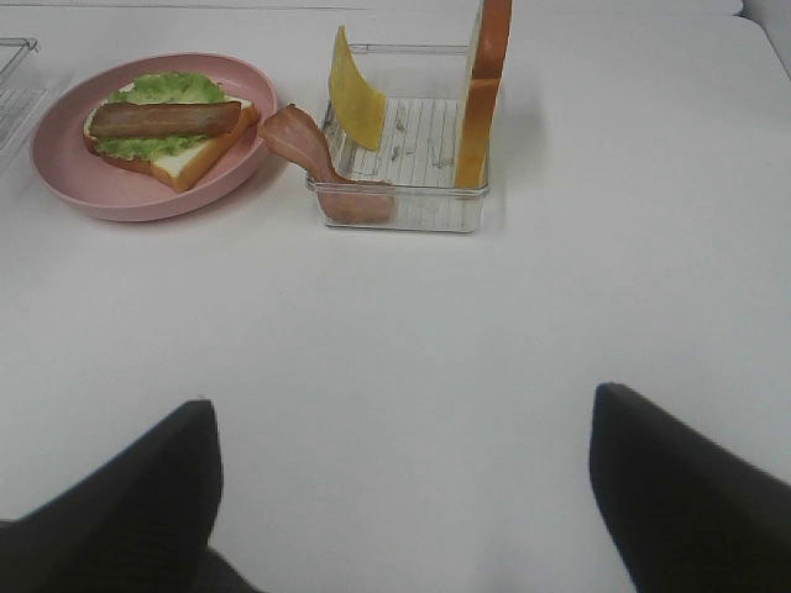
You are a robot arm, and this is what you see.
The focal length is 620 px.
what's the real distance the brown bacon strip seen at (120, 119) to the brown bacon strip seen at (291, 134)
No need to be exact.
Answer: Approximately 0.18 metres
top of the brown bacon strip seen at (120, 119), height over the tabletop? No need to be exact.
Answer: Approximately 0.03 metres
